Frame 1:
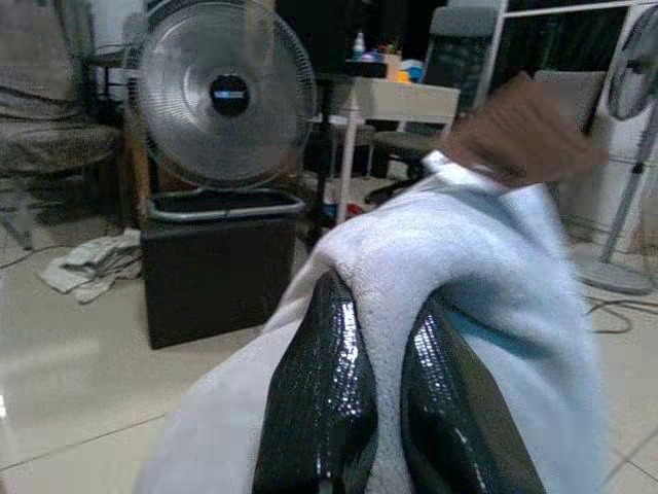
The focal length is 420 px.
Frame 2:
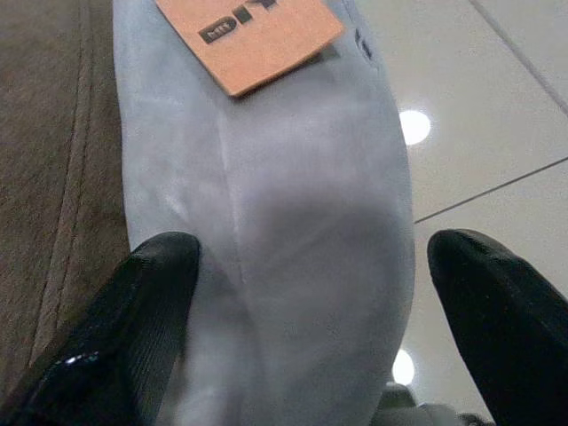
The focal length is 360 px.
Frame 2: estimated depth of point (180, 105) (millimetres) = 120
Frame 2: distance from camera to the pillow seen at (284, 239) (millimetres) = 102
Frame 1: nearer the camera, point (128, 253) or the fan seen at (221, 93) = fan seen at (221, 93)
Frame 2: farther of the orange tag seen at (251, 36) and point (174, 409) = orange tag seen at (251, 36)
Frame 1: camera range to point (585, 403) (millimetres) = 116
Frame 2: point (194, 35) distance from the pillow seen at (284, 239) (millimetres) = 73
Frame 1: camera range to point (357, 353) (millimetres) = 65
